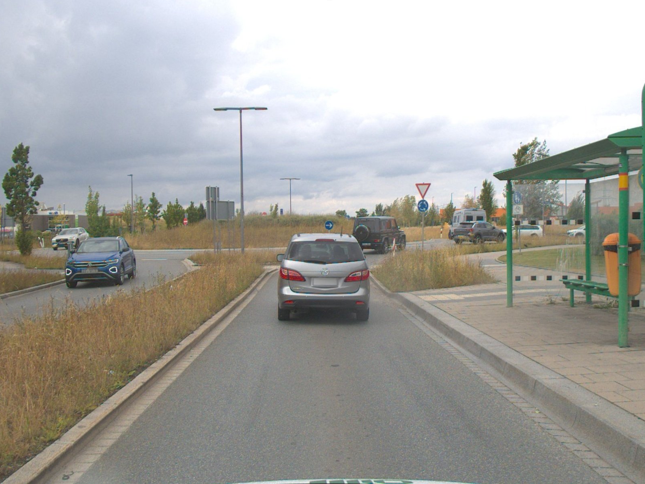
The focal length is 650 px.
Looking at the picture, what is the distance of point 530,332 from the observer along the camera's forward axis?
355 inches

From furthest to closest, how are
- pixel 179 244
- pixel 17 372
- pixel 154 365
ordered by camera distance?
pixel 179 244, pixel 154 365, pixel 17 372

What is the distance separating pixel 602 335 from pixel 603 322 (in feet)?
3.86

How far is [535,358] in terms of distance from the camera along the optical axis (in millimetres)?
7352

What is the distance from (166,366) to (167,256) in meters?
30.5

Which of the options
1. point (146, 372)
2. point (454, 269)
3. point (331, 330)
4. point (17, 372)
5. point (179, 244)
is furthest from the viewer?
point (179, 244)

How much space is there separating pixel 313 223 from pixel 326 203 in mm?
6362

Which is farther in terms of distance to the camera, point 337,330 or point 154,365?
point 337,330

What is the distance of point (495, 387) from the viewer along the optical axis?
6.86 metres

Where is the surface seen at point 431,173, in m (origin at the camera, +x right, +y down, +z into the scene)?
(5.35, -3.21, 31.99)

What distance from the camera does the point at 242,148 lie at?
3125 centimetres

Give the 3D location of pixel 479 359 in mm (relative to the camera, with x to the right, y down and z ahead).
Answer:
(1994, 1427, 8289)

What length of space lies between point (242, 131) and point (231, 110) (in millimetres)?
1049

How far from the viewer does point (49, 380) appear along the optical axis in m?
5.65

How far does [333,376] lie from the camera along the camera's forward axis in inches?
282

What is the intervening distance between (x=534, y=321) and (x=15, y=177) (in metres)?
32.9

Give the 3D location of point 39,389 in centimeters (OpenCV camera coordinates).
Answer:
(-250, 124, 578)

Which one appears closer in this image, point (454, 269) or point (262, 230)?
point (454, 269)

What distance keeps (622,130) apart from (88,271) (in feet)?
60.3

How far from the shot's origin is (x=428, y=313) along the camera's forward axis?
1239 centimetres

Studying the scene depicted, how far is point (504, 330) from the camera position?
9485mm

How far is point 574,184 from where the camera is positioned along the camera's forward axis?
12.2m

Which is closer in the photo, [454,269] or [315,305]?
[315,305]
